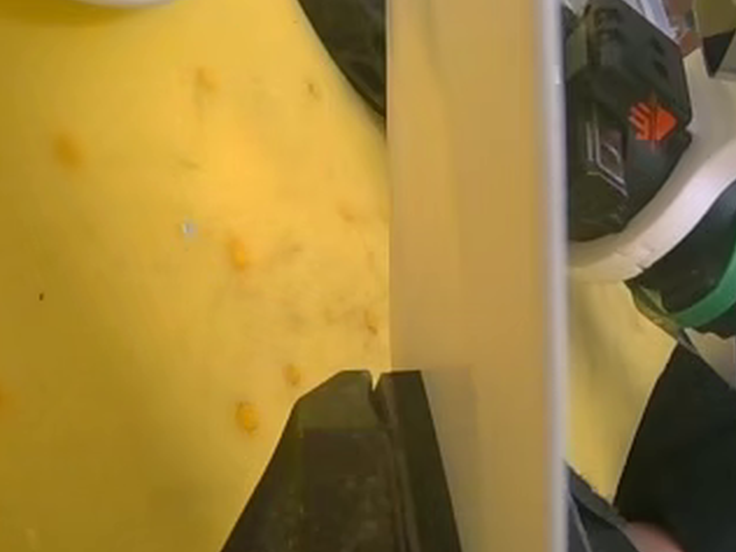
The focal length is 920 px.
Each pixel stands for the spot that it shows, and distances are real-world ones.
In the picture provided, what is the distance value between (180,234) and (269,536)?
0.097 m

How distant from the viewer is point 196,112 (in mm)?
173

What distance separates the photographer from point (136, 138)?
6.08 inches

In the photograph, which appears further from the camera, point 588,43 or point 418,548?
point 588,43

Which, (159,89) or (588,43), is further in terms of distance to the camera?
(588,43)

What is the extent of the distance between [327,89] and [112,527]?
127 mm

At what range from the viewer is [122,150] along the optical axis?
0.150 meters

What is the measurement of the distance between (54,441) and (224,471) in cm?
3.3

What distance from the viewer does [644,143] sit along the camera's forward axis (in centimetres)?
23.0

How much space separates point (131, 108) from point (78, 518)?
7.2 centimetres

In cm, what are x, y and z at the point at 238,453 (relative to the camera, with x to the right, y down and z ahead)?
(-2.1, 2.8, 14.8)

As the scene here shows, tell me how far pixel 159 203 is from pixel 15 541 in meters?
0.064

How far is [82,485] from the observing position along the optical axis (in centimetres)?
11.9

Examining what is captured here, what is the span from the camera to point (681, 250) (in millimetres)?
242

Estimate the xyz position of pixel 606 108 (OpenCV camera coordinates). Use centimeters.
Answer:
(5.7, -4.1, 22.8)

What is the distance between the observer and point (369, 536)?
6.4 cm

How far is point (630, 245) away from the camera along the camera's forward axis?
0.239 metres

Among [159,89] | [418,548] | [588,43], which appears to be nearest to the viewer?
[418,548]

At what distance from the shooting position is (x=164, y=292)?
14.7 cm

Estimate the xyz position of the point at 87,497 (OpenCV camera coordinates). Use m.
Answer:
(-0.037, 0.029, 0.119)

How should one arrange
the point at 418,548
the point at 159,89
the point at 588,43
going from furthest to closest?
1. the point at 588,43
2. the point at 159,89
3. the point at 418,548

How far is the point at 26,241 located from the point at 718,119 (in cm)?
16.5
